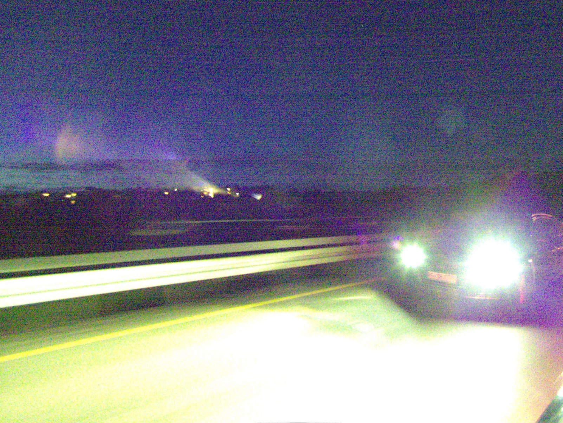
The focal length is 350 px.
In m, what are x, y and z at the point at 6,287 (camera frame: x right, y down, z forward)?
(-8.85, 2.37, 11.77)

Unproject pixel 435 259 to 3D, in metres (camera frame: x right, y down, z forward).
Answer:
(2.66, 0.80, 5.92)

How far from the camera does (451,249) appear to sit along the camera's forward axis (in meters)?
5.64

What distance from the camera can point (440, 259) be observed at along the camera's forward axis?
19.1 ft

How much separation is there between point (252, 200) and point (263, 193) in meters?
3.63

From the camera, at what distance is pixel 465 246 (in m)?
5.66

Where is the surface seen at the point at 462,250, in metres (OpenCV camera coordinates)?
(2.92, 0.60, 5.50)

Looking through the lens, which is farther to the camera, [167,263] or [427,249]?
[167,263]

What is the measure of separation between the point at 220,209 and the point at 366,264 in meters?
27.6

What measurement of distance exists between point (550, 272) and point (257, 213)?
13923 millimetres

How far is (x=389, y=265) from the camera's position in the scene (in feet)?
30.5

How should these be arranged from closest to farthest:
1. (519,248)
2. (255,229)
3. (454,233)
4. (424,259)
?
(519,248) → (424,259) → (454,233) → (255,229)

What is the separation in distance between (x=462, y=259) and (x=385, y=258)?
15.5 feet

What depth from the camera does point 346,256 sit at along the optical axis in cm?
767

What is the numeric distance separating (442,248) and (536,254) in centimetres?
140

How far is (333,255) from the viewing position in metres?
7.49

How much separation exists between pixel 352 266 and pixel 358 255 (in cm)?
259

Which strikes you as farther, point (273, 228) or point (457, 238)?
point (273, 228)

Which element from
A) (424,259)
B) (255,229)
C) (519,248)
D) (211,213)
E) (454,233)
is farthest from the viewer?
(211,213)

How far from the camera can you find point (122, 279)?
76162 millimetres

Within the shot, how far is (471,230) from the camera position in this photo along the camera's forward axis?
22.7ft

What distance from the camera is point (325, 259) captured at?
7.28 meters

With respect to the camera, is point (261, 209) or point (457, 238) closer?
point (457, 238)
